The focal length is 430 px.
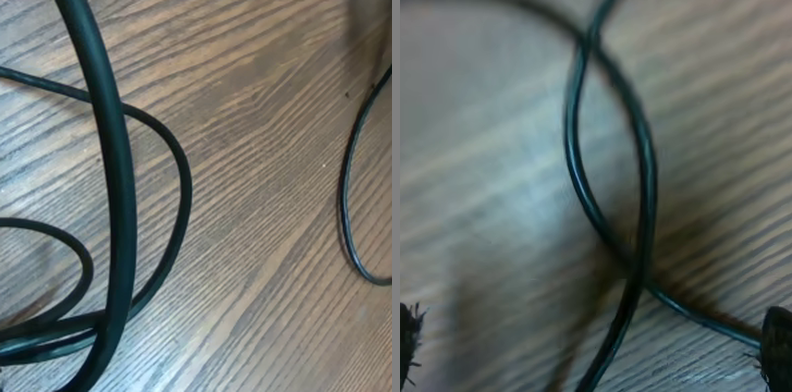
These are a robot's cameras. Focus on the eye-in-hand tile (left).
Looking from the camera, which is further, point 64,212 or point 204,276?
point 204,276

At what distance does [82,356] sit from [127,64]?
0.145m

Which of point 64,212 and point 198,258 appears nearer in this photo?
point 64,212

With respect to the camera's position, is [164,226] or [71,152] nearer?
[71,152]

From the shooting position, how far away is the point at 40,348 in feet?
0.646

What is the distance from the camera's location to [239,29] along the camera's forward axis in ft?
0.828

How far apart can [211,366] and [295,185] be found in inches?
4.84

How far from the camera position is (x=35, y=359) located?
0.196m

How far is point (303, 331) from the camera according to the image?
29.0 cm

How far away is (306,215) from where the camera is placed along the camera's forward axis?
11.29 inches

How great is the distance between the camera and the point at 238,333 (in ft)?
0.855

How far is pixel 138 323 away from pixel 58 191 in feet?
0.262

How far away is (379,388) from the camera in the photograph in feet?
1.107

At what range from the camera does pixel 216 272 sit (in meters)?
0.251

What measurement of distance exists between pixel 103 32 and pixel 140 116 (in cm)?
4.3

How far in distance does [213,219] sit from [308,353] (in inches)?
4.92

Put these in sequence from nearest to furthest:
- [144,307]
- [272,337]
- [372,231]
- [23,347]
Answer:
[23,347]
[144,307]
[272,337]
[372,231]

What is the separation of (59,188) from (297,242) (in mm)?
157

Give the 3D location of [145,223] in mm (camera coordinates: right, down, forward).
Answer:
(-26, 14, 226)

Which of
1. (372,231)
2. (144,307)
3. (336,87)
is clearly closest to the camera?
(144,307)

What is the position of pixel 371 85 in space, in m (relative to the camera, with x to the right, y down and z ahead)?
(0.131, -0.082, 0.317)

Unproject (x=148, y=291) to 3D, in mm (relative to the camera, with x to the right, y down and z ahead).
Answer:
(-25, 50, 229)

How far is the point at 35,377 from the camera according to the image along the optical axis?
0.200 m
